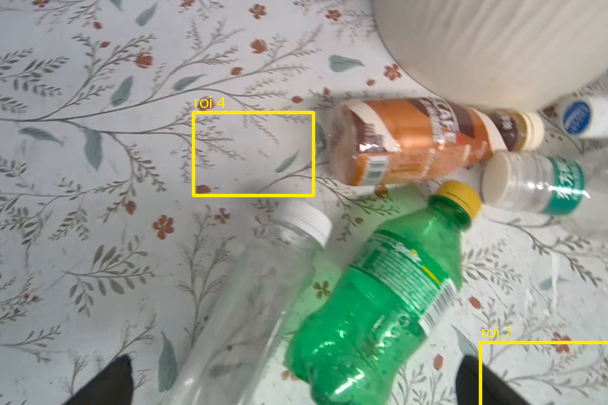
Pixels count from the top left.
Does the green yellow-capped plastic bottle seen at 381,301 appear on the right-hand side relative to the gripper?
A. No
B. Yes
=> B
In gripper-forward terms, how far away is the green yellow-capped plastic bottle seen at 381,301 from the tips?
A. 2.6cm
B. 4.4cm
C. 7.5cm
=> C
